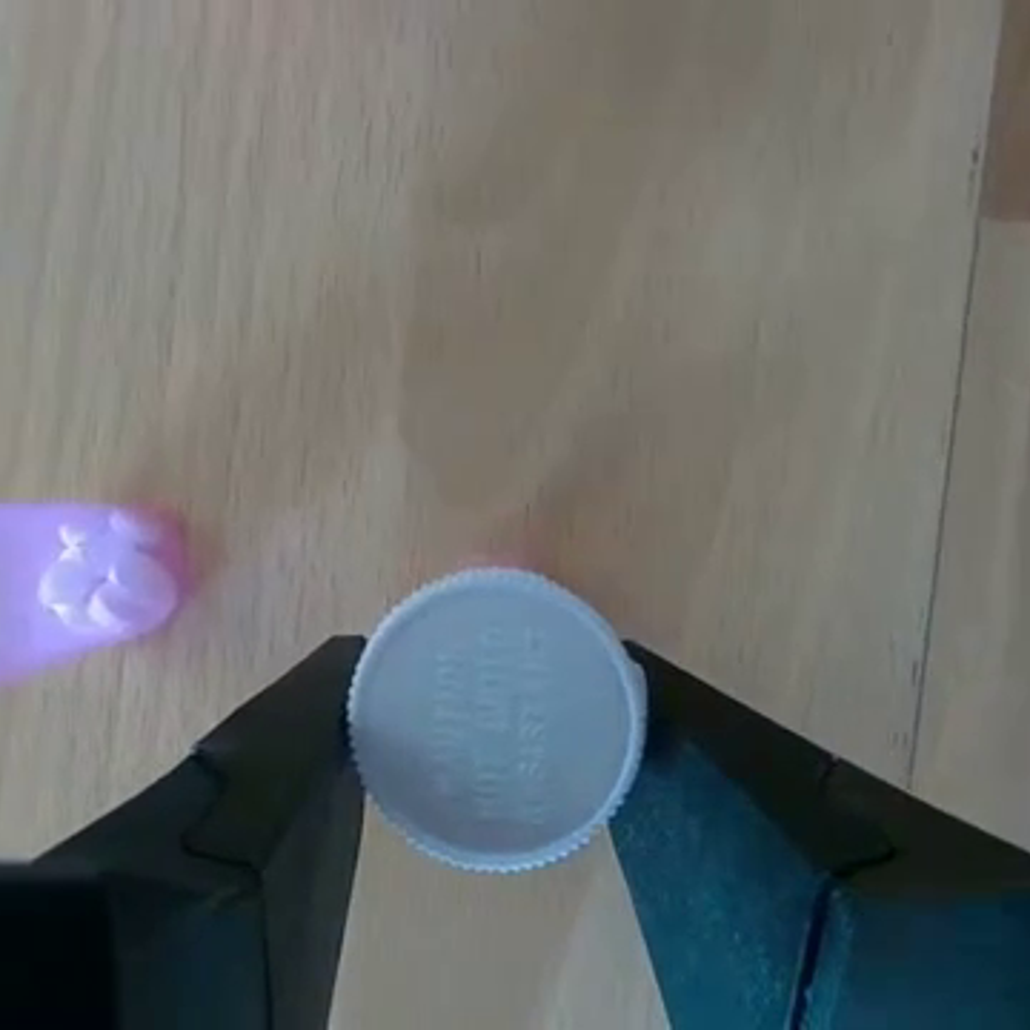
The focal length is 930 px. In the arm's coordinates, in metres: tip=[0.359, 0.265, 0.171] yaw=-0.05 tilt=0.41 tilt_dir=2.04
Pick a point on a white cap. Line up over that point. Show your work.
White cap: pixel (499, 696)
Spot straight below the gripper: (498, 684)
Error right in the picture ≈ 0.003 m
Error up in the picture ≈ 0.003 m
Picture right, in the arm's axes = (cos(yaw), sin(yaw)) = (cos(-0.05), sin(-0.05)) = (0.999, -0.050)
Picture up, in the arm's axes = (-sin(yaw), cos(yaw)) = (0.050, 0.999)
Move = error right × picture right + error up × picture up = 0.003 × (0.999, -0.050) + 0.003 × (0.050, 0.999) = (0.003, 0.003) m
New position = tip + move = (0.359, 0.265) + (0.003, 0.003) = (0.362, 0.268) m
Distance to move = √(0.003² + 0.003²) = 0.004 m
Lined up before moving (within 0.02 m)? 0.004 < 0.02, so yes
